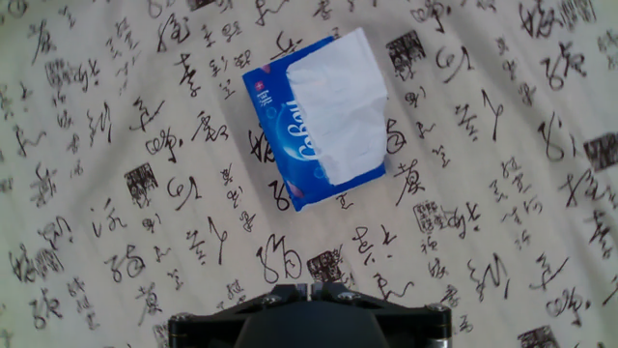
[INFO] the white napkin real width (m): 0.078
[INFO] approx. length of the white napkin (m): 0.116
